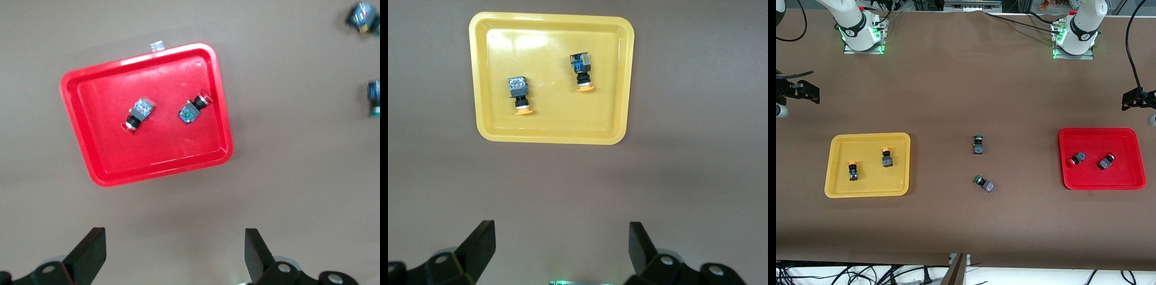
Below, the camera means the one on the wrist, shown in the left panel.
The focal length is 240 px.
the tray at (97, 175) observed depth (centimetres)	54
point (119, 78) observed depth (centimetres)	51
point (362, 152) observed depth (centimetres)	56
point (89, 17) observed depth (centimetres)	48
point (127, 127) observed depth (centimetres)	53
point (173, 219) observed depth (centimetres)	60
